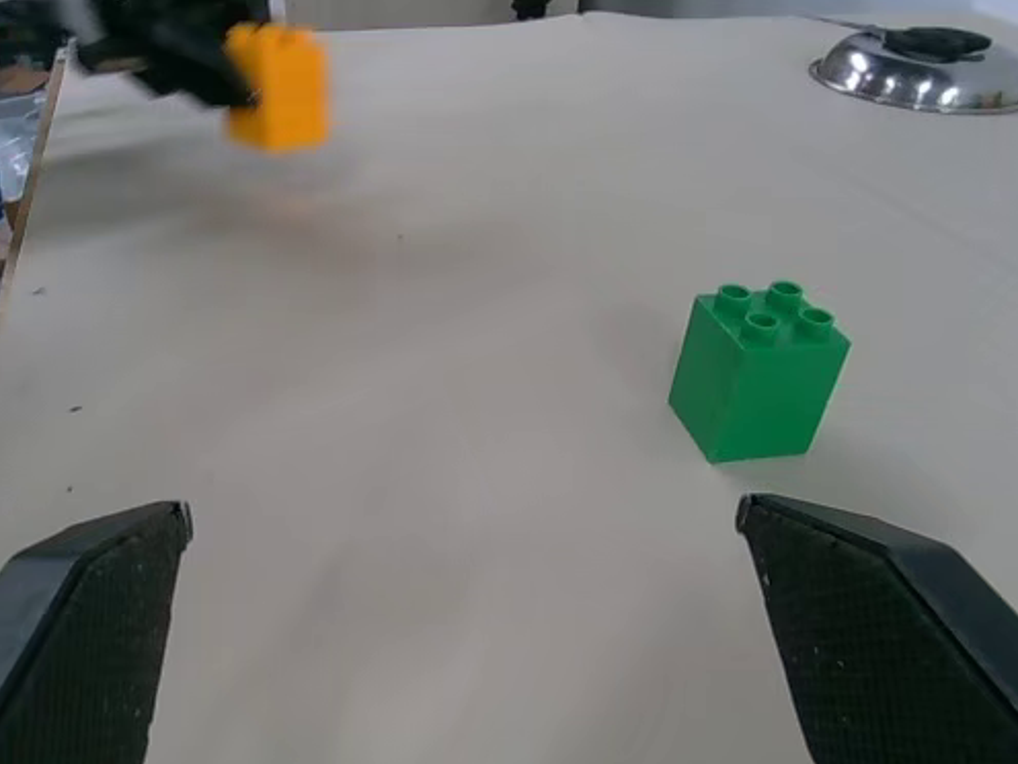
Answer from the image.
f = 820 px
Operator: A robot must accept the correct claim about distance to the camera. Which does it accept: the orange-yellow brick at [282, 60] is nearer or the green cube at [764, 354] is nearer?
Robot: the green cube is nearer
Operator: Suppose both were swapped for identical balls at the same spots. Which ball would appear larger, the green cube at [764, 354] or the orange-yellow brick at [282, 60]?
Robot: the green cube
Operator: If this picture were rotated 90 degrees counterclockwise, which of the green cube at [764, 354] or the orange-yellow brick at [282, 60] would be further left?
Robot: the orange-yellow brick
Operator: Suppose the robot spins its wrist half a turn around the camera's viewing axis. Would the orange-yellow brick at [282, 60] then appear right or left of the green cube at [764, 354]?
Robot: right
Operator: Picture this frame reflected across its horizontal center line. On which side of the orange-yellow brick at [282, 60], right or left, does the green cube at [764, 354] land?
Robot: right
Operator: Suppose the image is a map with north at the top. Is the green cube at [764, 354] north of the orange-yellow brick at [282, 60]?
Robot: no
